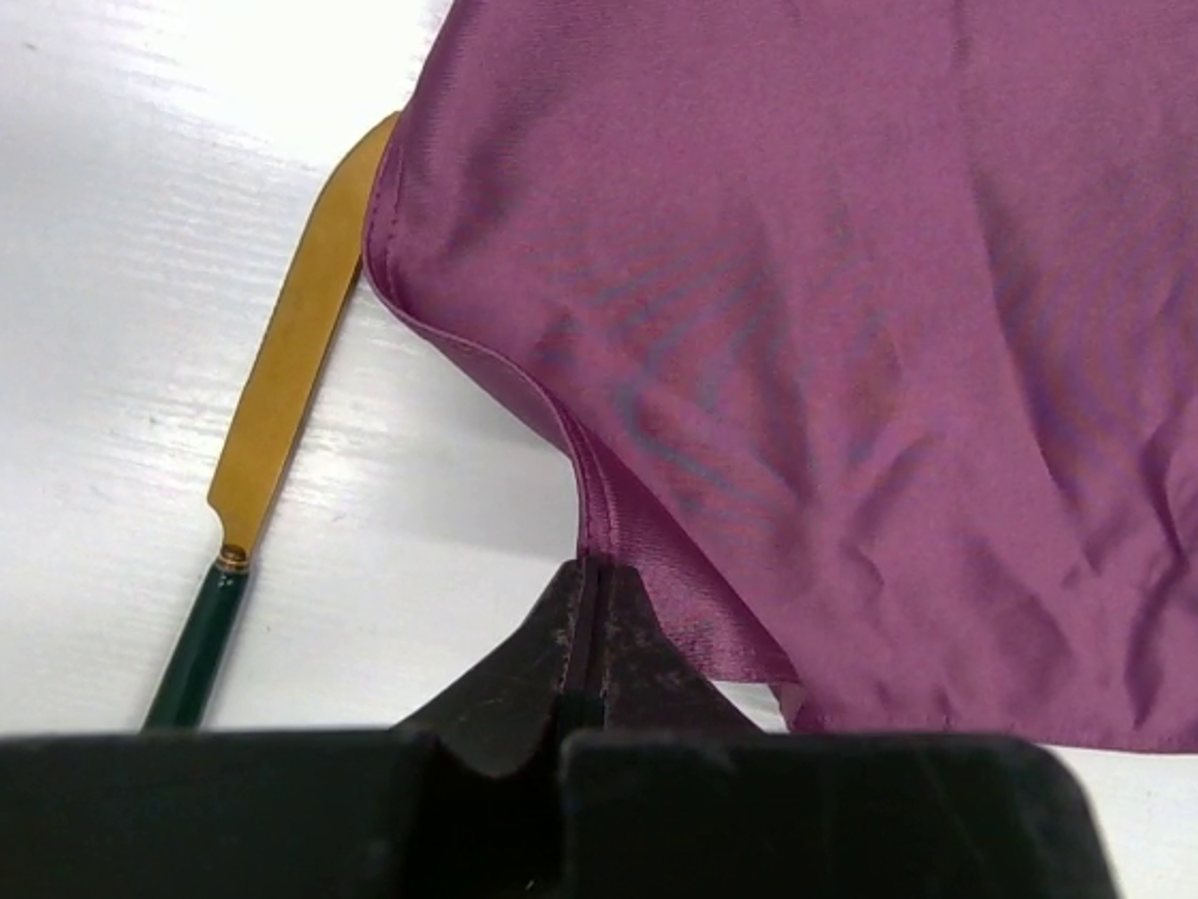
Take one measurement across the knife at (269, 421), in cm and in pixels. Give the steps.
True size ≈ 1.6 cm
Edges: (235, 410), (299, 432)
Size in pixels = √((299 − 235)² + (432 − 410)²) = 68 px
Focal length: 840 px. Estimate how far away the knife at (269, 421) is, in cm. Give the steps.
Depth = focal length × true size / size in pixels = 840 × 1.6 / 68 = 19.8 cm
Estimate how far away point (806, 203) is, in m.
0.20
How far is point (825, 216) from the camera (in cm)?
20.0
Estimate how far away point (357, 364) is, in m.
0.20
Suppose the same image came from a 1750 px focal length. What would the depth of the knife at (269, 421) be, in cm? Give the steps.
Depth = focal length × true size / size in pixels = 1750 × 1.6 / 68 = 41.2 cm
